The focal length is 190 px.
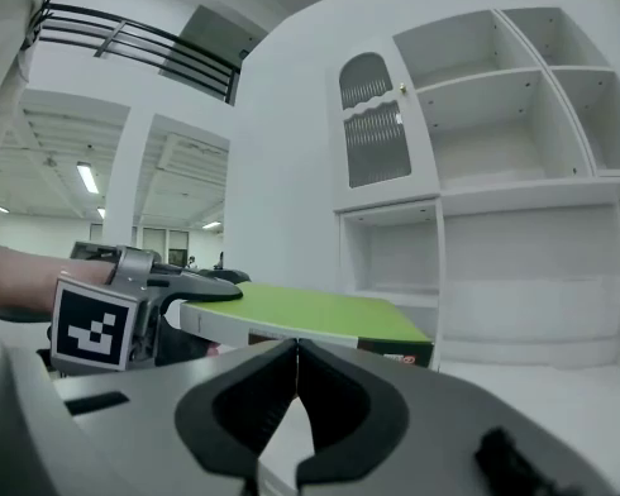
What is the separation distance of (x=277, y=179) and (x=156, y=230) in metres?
5.491

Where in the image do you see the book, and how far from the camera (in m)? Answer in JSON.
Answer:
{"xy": [314, 309], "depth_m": 0.211}

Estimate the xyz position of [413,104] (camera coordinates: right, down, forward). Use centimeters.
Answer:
(29.1, -39.3, 42.2)

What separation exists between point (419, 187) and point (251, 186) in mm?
1266

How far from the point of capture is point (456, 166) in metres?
0.561

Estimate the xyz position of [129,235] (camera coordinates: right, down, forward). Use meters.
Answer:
(-1.354, -0.088, 1.089)

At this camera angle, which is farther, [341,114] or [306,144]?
[306,144]

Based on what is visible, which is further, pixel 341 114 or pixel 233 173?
pixel 233 173

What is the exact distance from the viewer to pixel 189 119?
144.0cm

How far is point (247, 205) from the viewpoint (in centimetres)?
142.1

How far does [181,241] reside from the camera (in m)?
4.790

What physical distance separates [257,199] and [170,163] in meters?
2.233

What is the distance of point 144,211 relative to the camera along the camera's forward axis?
13.041 ft

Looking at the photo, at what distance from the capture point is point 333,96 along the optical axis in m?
0.594

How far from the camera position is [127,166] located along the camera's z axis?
3.453 feet

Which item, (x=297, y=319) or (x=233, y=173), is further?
(x=233, y=173)

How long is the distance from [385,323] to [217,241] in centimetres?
551.1

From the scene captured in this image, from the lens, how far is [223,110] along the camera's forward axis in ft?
5.629
